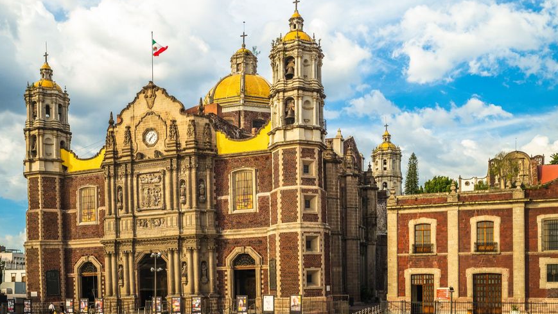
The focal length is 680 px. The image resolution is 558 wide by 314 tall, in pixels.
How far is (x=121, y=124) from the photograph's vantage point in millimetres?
53354

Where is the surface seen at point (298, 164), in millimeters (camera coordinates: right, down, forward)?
(1307, 478, 45774)

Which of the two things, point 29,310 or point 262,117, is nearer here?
point 29,310

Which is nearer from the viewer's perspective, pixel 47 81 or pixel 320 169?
pixel 320 169

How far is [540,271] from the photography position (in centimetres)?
4109

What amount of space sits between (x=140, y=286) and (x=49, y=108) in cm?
1748

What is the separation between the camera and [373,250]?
66.1 meters

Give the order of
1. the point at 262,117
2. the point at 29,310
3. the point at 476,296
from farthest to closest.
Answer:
the point at 262,117, the point at 29,310, the point at 476,296

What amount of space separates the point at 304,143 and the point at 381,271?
32.2 m

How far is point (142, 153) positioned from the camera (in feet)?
170

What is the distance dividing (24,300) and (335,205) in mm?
26364

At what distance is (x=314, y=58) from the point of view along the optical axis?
48.2m

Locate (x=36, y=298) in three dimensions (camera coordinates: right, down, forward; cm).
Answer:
(-1932, 1130, 5383)

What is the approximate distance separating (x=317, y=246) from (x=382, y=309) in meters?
5.95

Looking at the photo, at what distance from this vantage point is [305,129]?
46.5 m

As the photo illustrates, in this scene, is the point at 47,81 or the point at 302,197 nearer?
the point at 302,197

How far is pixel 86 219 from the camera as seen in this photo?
179 ft

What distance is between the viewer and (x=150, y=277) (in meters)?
51.8

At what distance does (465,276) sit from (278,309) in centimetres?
1229

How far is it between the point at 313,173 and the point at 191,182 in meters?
9.30

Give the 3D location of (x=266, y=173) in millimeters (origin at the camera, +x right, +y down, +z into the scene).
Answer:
(-873, 1150, 48378)

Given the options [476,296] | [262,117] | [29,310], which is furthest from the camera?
[262,117]

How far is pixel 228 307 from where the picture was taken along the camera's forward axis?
47.8 m
